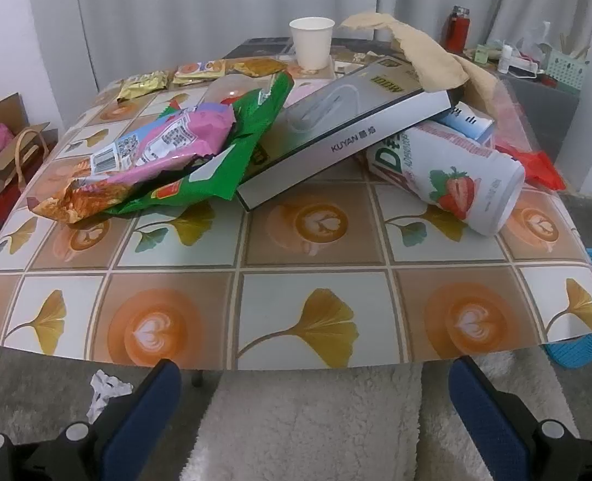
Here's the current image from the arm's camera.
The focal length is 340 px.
is pixel column 213, row 57 further away than 45 cm from cam
[A] Yes
[B] No
-> A
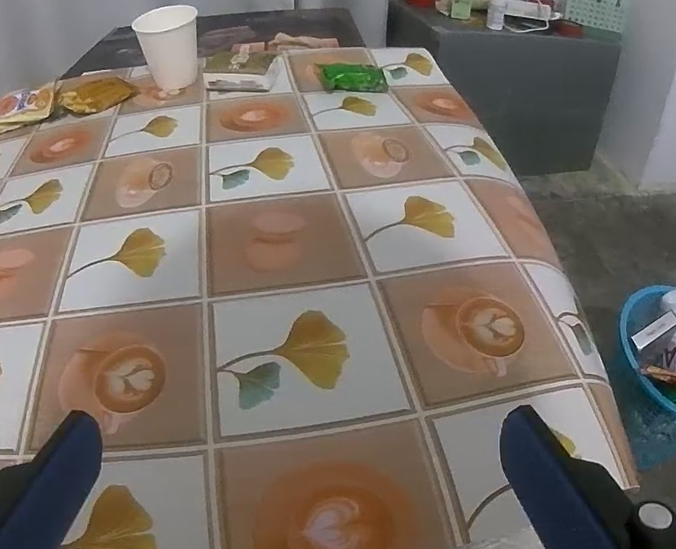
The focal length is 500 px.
is pixel column 589, row 357 further away than 60 cm from cam
[A] No
[B] Yes
-> A
